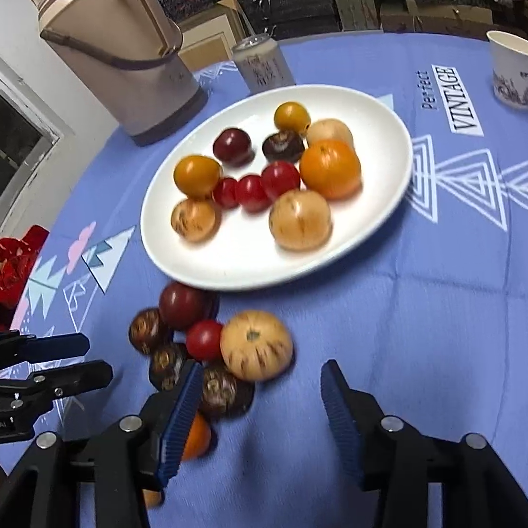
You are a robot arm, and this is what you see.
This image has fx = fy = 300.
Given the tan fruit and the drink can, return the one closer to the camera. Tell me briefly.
That would be the tan fruit.
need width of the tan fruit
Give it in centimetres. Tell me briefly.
4.3 cm or so.
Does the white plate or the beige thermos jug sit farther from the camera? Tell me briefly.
I'd go with the beige thermos jug.
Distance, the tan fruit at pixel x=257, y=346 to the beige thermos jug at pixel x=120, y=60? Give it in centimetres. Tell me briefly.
~40.4 cm
